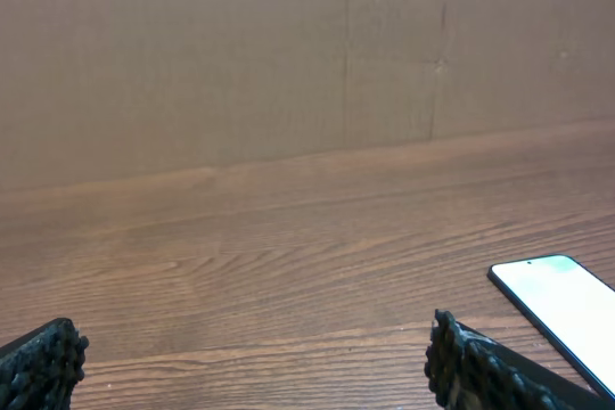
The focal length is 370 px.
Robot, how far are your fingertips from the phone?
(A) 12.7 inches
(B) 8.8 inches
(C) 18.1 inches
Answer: A
